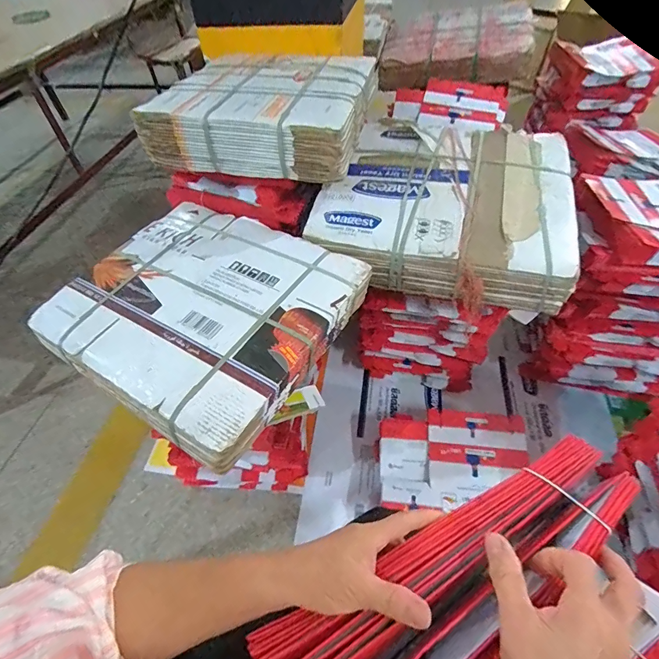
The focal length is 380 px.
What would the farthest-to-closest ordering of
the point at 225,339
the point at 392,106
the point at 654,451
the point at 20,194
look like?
the point at 20,194, the point at 392,106, the point at 654,451, the point at 225,339

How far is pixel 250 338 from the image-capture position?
611mm

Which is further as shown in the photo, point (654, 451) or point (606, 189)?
point (606, 189)

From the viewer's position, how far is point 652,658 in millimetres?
339

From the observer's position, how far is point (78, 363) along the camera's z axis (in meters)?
0.64

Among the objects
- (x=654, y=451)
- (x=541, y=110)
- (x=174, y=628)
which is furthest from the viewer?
(x=541, y=110)

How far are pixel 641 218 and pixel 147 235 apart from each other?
1.10 m

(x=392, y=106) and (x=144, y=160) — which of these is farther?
(x=144, y=160)

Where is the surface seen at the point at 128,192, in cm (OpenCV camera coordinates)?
(-101.2, -68.7, 189.4)

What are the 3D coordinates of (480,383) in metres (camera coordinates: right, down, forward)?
(0.500, 0.182, 1.304)

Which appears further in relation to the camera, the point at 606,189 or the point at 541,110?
the point at 541,110

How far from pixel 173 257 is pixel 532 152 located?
80.9 cm

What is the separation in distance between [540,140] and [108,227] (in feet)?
5.79

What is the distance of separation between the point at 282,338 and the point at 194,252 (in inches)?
11.71

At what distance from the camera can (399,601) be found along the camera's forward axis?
29.1 centimetres

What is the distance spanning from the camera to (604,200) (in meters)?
0.96

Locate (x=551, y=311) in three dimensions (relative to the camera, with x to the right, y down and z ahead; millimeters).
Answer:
(437, -35, 781)

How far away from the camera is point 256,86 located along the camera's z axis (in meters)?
0.85

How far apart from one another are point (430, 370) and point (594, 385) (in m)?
0.46

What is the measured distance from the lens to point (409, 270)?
773mm

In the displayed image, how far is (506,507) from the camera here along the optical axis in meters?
0.35

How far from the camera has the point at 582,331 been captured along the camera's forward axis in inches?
40.05

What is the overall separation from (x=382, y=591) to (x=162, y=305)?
1.832 feet
